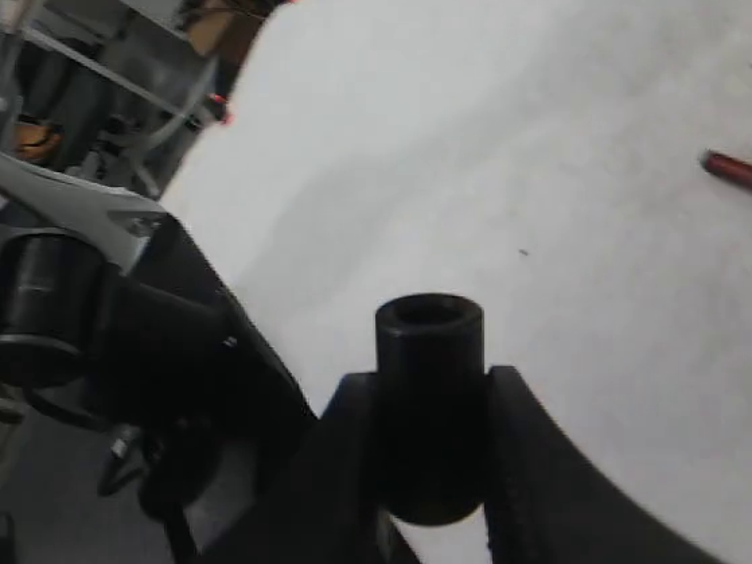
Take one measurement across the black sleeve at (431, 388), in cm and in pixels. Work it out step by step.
True size: about 3.7 cm
Edges: (431, 294), (431, 525)
Size in pixels = 525 - 294 = 231 px
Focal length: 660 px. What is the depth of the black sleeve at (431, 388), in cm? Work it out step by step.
Depth = focal length * true size / size in pixels = 660 * 3.7 / 231 = 10.6 cm
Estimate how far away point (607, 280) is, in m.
0.311
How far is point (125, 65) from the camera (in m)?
3.082
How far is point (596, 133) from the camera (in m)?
0.351
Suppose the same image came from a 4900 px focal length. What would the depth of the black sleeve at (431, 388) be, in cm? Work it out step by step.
Depth = focal length * true size / size in pixels = 4900 * 3.7 / 231 = 78.5 cm
